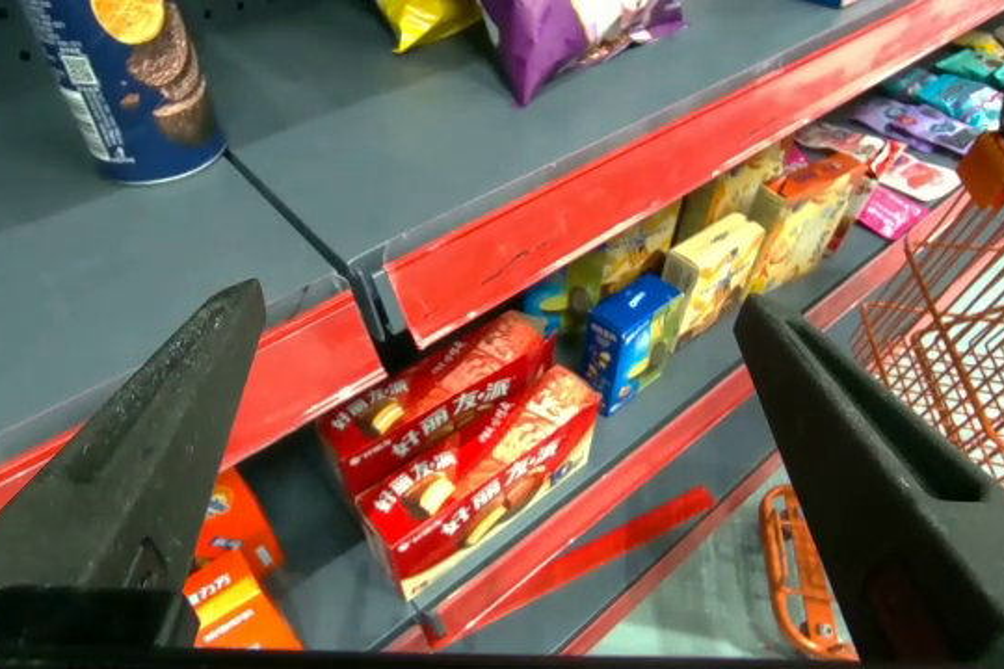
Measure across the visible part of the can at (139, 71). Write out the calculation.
Physical span ≈ 5.9 cm
Edges: (69, 103), (193, 48)
Span in the image = sqrt((193 - 69)^2 + (103 - 48)^2) = 136 px
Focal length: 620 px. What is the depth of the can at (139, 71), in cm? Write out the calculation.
Depth = focal length * physical span / span in the image = 620 * 5.9 / 136 = 26.9 cm
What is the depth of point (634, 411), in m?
0.687
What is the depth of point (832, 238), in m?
0.817
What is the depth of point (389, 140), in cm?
32.0
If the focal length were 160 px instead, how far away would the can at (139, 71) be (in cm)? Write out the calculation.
Depth = focal length * physical span / span in the image = 160 * 5.9 / 136 = 6.9 cm
